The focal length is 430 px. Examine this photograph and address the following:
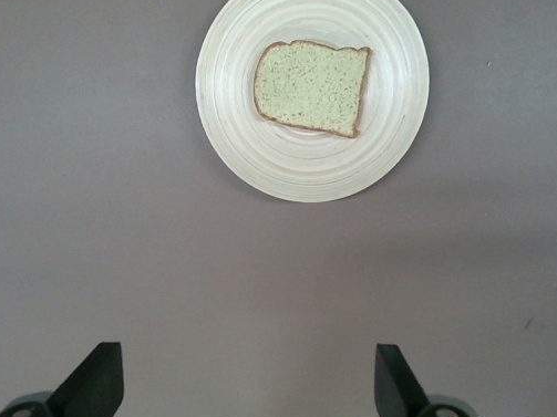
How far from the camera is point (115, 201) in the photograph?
2.083 feet

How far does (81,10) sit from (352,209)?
47.5cm

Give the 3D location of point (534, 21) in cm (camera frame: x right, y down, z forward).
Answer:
(33.8, -24.8, 56.4)

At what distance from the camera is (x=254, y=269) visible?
0.64 m

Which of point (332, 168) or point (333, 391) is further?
point (333, 391)

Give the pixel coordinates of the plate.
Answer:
(239, 137)

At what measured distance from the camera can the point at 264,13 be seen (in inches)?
22.08

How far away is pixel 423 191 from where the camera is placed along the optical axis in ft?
2.00

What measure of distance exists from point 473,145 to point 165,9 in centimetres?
46.7

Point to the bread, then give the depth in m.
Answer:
(313, 86), 0.567 m

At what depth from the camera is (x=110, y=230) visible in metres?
0.64

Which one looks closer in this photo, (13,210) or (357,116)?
(357,116)

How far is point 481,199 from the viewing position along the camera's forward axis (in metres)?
0.60

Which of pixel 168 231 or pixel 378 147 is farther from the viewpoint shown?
pixel 168 231

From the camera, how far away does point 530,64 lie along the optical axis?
573mm

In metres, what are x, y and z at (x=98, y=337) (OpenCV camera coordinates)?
(-0.284, 0.204, 0.671)

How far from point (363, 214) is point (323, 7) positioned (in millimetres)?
285

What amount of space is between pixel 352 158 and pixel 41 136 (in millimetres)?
453

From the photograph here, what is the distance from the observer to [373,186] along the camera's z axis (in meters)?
0.61
